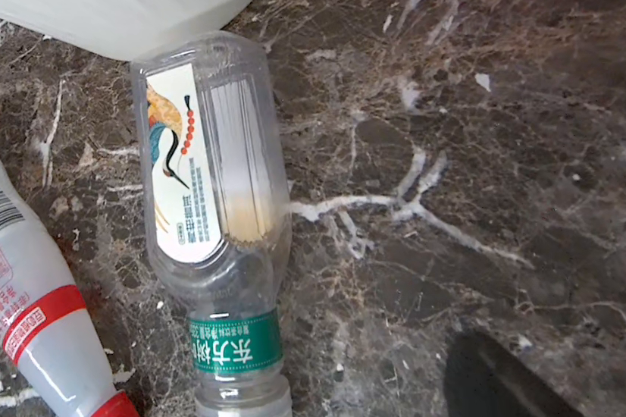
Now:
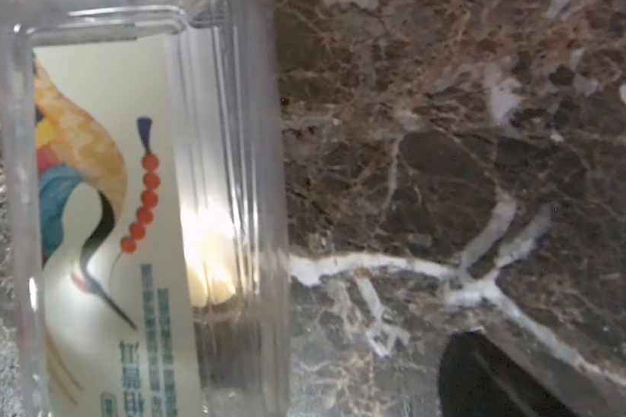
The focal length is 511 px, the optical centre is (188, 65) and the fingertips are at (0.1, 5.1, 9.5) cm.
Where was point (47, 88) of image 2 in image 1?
[151, 91]
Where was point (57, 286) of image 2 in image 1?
[157, 176]
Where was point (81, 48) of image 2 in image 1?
[164, 73]
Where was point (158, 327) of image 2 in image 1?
[197, 185]
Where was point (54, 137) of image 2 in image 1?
[155, 111]
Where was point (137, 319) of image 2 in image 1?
[188, 183]
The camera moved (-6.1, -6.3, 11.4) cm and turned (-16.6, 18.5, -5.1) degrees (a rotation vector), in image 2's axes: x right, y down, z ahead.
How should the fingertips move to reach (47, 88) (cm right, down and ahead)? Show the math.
Match in image 1: (151, 91)
Lens distortion: small
With the camera's turn undone = (151, 91) rotated by (16.6, -18.5, 5.1) degrees = (-25, -77)
Parallax in y = -77 − 88 = -165 px
Pixels from centre = -77 − 65 = -142 px
Depth = (focal length × move down − pixels from centre × move ahead) ÷ parallax = (511 × (-6.3) − (-142) × 11.4) ÷ (-165) = (-3219.3 − (-1618.8)) ÷ (-165) = -1600.5 ÷ (-165) = 9.7 cm
Right of the camera = (x − centre x) × depth ÷ focal length = (47 − 188) × 9.7 ÷ 511 = -2.7 cm
Down from the camera = (y − centre y) × depth ÷ focal length = (88 − 65) × 9.7 ÷ 511 = 0.4 cm
From the fingertips = (right, down, depth) − fingertips = (-2.7, 0.4, 9.7) − (0.1, 5.1, 9.5) = (-2.8, -4.7, 0.2) cm
Between the fingers? no
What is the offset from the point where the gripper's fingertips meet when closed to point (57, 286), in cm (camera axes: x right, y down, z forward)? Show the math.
Match in image 1: (157, 176)
Lens distortion: small
With the camera's turn undone = (157, 176) rotated by (16.6, -18.5, 5.1) degrees = (-20, 17)
Parallax in y = 17 − 286 = -269 px
Pixels from centre = 17 − 65 = -48 px
Depth = (focal length × move down − pixels from centre × move ahead) ÷ parallax = (511 × (-6.3) − (-48) × 11.4) ÷ (-269) = (-3219.3 − (-547.2)) ÷ (-269) = -2672.1 ÷ (-269) = 9.9 cm
Right of the camera ≈ -2.6 cm
Down from the camera ≈ 4.0 cm
From the fingertips = (right, down, depth) − fingertips = (-2.6, 4.0, 9.9) − (0.1, 5.1, 9.5) = (-2.7, -1.1, 0.4) cm
Between the fingers? maybe
